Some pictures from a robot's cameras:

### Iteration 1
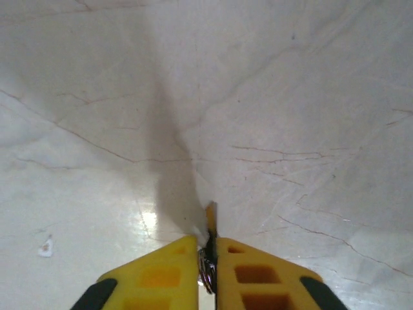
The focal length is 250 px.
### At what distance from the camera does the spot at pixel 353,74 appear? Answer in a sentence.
From where the picture was taken, the spot at pixel 353,74 is about 0.080 meters away.


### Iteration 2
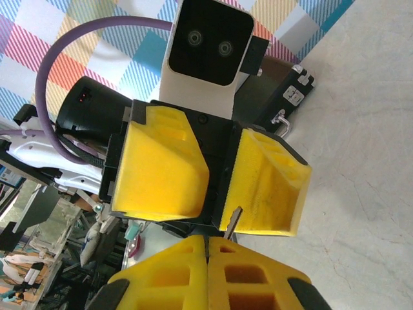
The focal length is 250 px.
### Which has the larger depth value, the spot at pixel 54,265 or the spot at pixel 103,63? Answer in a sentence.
Of the spot at pixel 54,265 and the spot at pixel 103,63, the more remote from the camera is the spot at pixel 54,265.

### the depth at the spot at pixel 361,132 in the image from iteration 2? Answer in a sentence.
The spot at pixel 361,132 in the image from iteration 2 appears at a camera distance of 0.378 meters.

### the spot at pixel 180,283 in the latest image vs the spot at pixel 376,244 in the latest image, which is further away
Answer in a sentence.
Seen from the camera, of the spot at pixel 180,283 in the latest image and the spot at pixel 376,244 in the latest image the further one is the spot at pixel 376,244 in the latest image.


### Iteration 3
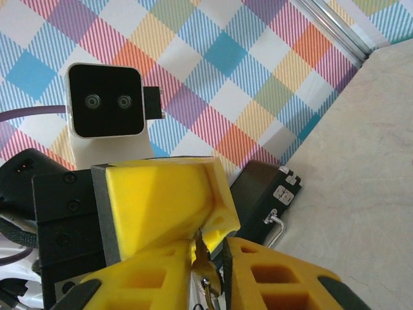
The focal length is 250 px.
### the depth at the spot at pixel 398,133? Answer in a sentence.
The camera is separated from the spot at pixel 398,133 by 0.413 meters.

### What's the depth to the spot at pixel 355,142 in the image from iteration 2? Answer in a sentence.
The spot at pixel 355,142 in the image from iteration 2 has a depth from the camera of 0.378 meters.


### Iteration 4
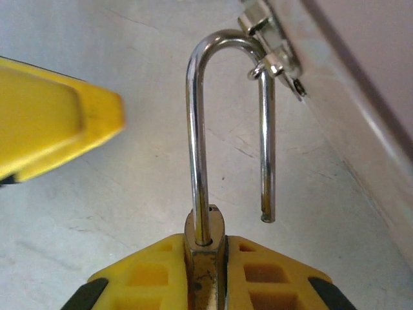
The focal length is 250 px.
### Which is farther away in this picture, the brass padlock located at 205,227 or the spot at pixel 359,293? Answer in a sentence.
As for the brass padlock located at 205,227 and the spot at pixel 359,293, the farther away is the spot at pixel 359,293.

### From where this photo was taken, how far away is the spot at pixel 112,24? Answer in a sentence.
Looking through the camera, the spot at pixel 112,24 is about 0.153 meters away.

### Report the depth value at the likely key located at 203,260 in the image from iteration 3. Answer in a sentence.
From the lens, the likely key located at 203,260 in the image from iteration 3 is about 0.093 meters away.

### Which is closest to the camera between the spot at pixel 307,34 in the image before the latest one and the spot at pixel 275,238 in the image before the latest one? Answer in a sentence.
Between the spot at pixel 307,34 in the image before the latest one and the spot at pixel 275,238 in the image before the latest one, the lens is nearest to the spot at pixel 275,238 in the image before the latest one.

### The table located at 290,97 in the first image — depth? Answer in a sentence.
The distance from the camera to the table located at 290,97 in the first image comes out to 0.083 meters.

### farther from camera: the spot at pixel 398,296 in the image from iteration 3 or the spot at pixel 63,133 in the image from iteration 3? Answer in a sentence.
Of the two, the spot at pixel 398,296 in the image from iteration 3 and the spot at pixel 63,133 in the image from iteration 3, the farther is the spot at pixel 63,133 in the image from iteration 3.

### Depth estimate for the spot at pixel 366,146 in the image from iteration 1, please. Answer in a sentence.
The estimated depth of the spot at pixel 366,146 in the image from iteration 1 from the camera is 0.086 meters.

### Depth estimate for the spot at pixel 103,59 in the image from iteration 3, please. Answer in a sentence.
Measured from the camera, the spot at pixel 103,59 in the image from iteration 3 is 0.634 meters away.

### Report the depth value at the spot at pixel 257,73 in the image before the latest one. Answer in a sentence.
Along the camera's viewing axis, the spot at pixel 257,73 in the image before the latest one is 0.693 meters out.

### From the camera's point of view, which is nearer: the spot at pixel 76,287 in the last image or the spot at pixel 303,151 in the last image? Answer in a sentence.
Comparing how far the spot at pixel 76,287 in the last image and the spot at pixel 303,151 in the last image are from the camera, the nearer is the spot at pixel 303,151 in the last image.

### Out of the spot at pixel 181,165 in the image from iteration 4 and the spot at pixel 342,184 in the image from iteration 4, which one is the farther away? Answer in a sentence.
Of the spot at pixel 181,165 in the image from iteration 4 and the spot at pixel 342,184 in the image from iteration 4, the one with the larger depth is the spot at pixel 181,165 in the image from iteration 4.

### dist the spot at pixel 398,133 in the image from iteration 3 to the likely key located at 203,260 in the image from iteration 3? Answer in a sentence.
The straight-line distance between the spot at pixel 398,133 in the image from iteration 3 and the likely key located at 203,260 in the image from iteration 3 is 0.460 meters.

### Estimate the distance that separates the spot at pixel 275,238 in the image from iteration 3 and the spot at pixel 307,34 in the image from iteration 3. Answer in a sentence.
Measured point to point, the spot at pixel 275,238 in the image from iteration 3 and the spot at pixel 307,34 in the image from iteration 3 are 0.555 meters apart.

